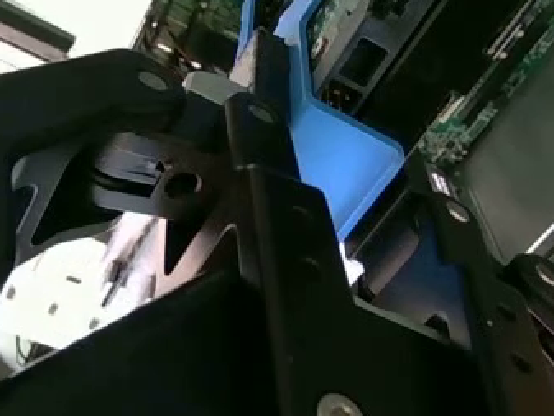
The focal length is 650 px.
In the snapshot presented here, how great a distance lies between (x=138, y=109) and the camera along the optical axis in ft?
0.33

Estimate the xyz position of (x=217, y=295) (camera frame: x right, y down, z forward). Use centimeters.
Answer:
(-0.7, 1.1, 8.2)

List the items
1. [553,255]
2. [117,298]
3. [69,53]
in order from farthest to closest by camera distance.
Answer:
[117,298], [553,255], [69,53]

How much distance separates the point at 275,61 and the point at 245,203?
6.3 centimetres

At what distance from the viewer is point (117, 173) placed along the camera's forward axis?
0.338 ft

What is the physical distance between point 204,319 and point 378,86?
71 mm

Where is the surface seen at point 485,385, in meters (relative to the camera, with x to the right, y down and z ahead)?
(0.026, 0.022, 0.082)

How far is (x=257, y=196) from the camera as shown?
0.09 metres

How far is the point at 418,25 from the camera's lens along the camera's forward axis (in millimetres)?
123

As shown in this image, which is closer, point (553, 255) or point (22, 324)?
point (553, 255)

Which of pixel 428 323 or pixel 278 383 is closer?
pixel 278 383

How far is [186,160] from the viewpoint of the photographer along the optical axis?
0.347 ft

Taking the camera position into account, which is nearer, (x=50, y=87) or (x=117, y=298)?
(x=50, y=87)

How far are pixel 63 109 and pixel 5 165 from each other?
0.052 feet

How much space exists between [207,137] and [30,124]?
3.2 cm

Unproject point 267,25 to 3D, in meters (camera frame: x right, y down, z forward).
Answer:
(-0.003, -0.056, 0.196)

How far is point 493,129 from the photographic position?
469 millimetres

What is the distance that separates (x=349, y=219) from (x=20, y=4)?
213mm

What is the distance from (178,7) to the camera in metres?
0.42

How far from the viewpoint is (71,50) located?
0.960 feet

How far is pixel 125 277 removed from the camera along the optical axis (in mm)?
560

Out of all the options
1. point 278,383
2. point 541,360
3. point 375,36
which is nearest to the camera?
point 278,383

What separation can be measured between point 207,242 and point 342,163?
0.04 metres
